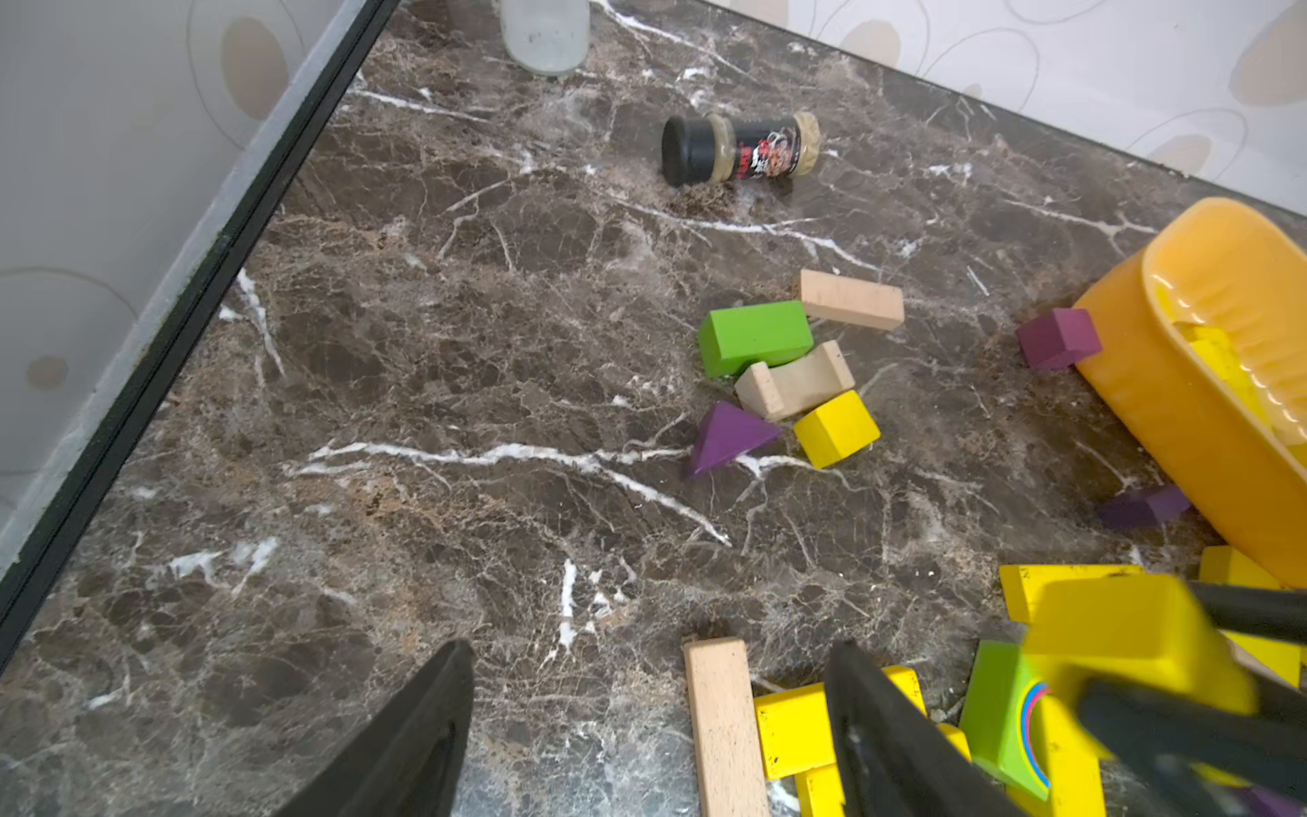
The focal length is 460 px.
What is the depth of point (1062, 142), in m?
0.424
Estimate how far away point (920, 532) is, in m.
0.282
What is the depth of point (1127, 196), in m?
0.415
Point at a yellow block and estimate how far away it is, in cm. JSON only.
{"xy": [837, 429], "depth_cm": 26.0}
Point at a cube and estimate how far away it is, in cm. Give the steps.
Position in the image: (1059, 338)
Edges: (1048, 312), (1069, 366)
Size in pixels = √((1069 − 1048)² + (366 − 312)²) = 58 px
Real size ≈ 3.8 cm
Distance from the camera = focal length × real size / size in pixels = 460 × 3.8 / 58 = 30.1 cm
